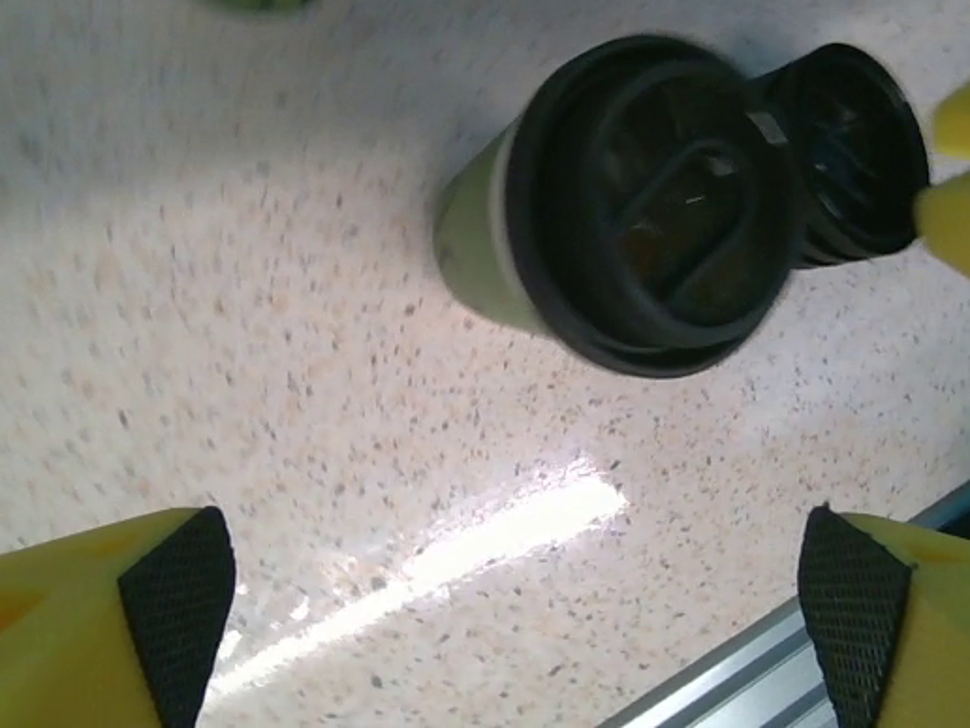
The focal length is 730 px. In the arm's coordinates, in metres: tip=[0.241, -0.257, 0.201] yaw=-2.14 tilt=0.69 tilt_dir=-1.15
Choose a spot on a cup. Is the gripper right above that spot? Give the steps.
Cup: at (625, 228)
Going straight down, the gripper lands at: (305, 415)
Gap right in the image ≈ 0.051 m
Gap up in the image ≈ 0.053 m
Image right, in the arm's axes = (cos(yaw), sin(yaw)) = (cos(-2.14), sin(-2.14)) = (-0.539, -0.842)
Image up, in the arm's axes = (-sin(yaw), cos(yaw)) = (0.842, -0.539)
Move = gap right × image right + gap up × image up = 0.051 × (-0.539, -0.842) + 0.053 × (0.842, -0.539) = (0.017, -0.072) m
Goal = tip + move = (0.241, -0.257) + (0.017, -0.072) = (0.258, -0.329) m
Length of the move = √(0.017² + (-0.072)²) = 0.074 m
Lined up (within 0.02 m)? 0.074 ≥ 0.02, so no
